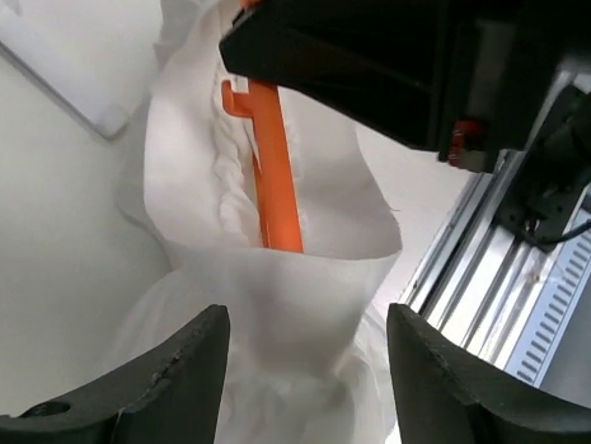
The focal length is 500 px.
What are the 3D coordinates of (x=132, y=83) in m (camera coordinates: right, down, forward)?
(-0.159, -0.135, 0.495)

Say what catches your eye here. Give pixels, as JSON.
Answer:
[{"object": "white garment", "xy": [284, 277]}]

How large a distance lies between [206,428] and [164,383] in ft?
0.123

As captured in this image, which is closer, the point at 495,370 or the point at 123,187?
the point at 495,370

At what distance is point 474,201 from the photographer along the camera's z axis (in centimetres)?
51.6

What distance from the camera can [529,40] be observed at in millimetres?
101

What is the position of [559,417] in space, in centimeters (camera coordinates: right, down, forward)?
(3.6, 2.6, 6.3)

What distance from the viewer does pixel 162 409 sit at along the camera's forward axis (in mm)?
84

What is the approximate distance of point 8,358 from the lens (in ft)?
1.341

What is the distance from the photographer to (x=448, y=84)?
0.399 ft

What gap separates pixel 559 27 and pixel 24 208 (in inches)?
18.00

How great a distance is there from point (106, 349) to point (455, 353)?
38.4 centimetres

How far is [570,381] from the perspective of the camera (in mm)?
467

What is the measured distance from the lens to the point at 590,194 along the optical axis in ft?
1.745

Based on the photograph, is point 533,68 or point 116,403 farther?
point 533,68

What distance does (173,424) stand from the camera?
0.090 metres

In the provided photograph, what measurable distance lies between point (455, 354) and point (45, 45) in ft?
1.640

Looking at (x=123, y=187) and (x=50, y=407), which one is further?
(x=123, y=187)
